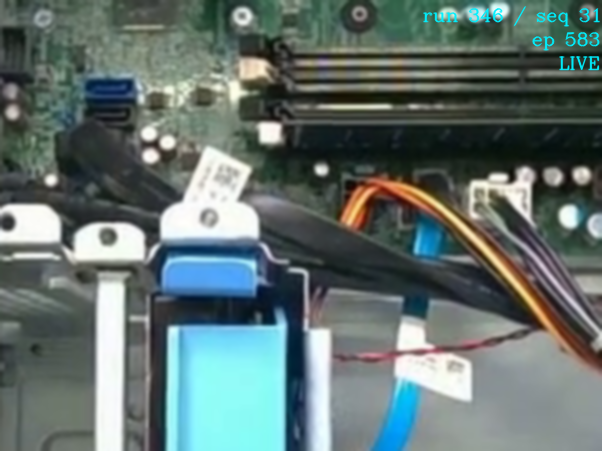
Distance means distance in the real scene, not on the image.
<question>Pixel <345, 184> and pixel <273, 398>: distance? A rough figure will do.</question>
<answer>0.14m.</answer>
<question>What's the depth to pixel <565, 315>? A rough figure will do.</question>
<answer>0.25m.</answer>
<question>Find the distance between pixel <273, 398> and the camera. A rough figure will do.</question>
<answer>0.16m.</answer>
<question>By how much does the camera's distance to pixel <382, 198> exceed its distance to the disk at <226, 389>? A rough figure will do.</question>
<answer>0.12m.</answer>
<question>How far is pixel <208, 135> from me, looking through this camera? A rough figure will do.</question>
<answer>0.31m.</answer>
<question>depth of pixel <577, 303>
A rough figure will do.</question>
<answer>0.25m.</answer>
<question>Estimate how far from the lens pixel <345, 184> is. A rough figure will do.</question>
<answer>0.29m.</answer>
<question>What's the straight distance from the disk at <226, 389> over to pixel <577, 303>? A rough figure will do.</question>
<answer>0.13m.</answer>
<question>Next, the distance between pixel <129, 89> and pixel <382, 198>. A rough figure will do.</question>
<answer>0.09m.</answer>
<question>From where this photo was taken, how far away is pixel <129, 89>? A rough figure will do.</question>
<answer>0.31m.</answer>
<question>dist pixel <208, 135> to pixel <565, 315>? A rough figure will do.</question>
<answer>0.13m.</answer>
